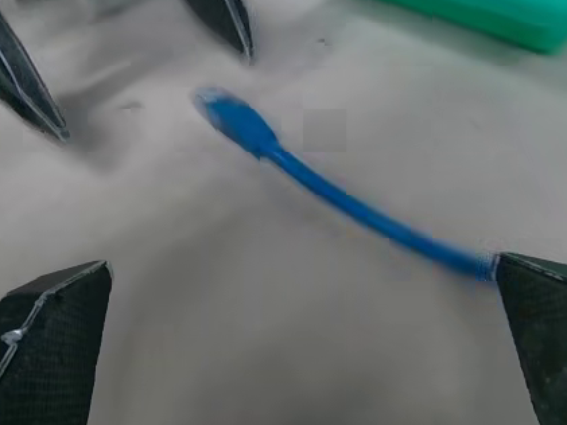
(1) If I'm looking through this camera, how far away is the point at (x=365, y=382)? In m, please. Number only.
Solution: 0.108
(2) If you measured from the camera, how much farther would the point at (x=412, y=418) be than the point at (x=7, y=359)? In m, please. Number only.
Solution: 0.038
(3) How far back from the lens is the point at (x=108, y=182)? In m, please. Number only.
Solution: 0.161
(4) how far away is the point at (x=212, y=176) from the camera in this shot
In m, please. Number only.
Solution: 0.157
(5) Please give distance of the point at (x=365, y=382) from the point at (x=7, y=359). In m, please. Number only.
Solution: 0.069
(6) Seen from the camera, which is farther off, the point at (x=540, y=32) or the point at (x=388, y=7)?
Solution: point at (x=388, y=7)
